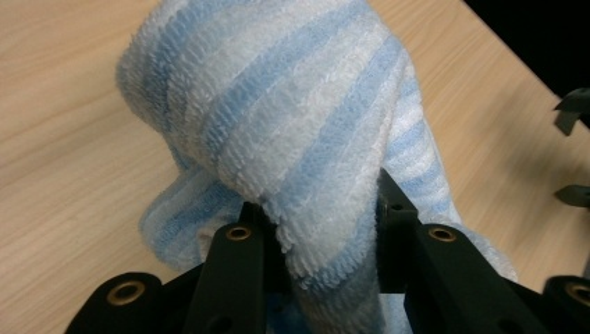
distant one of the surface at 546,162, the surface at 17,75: the surface at 546,162
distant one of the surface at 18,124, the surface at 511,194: the surface at 511,194
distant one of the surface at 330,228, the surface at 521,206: the surface at 521,206
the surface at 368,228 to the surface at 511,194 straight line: 27 centimetres
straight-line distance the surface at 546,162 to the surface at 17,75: 45 centimetres
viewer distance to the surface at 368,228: 8 centimetres
